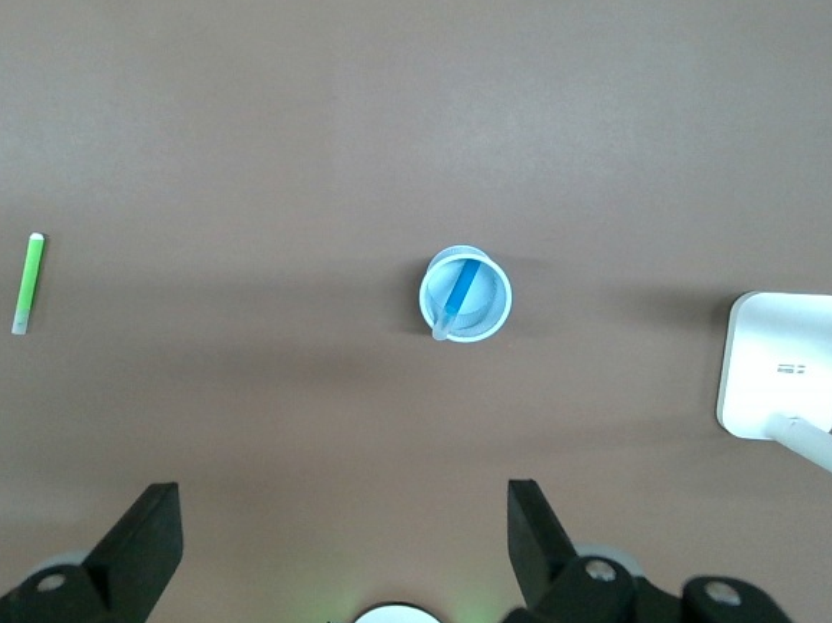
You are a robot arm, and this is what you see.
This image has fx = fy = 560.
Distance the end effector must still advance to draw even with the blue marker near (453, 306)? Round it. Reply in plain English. Something like 17 inches.
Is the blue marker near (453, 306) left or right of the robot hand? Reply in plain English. Right, as far as I can tell.
